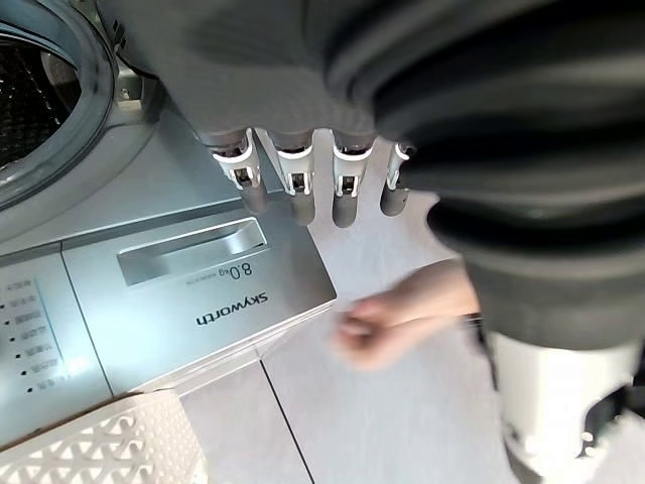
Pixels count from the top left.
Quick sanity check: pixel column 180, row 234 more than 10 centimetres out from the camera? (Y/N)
Y.
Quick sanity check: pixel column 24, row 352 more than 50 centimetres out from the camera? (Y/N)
N.
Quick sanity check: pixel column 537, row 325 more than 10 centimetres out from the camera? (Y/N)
N.
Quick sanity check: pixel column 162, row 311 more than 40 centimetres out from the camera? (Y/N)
N.
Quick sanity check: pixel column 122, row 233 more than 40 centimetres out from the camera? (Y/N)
N.
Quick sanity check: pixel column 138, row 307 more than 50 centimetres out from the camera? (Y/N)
N.
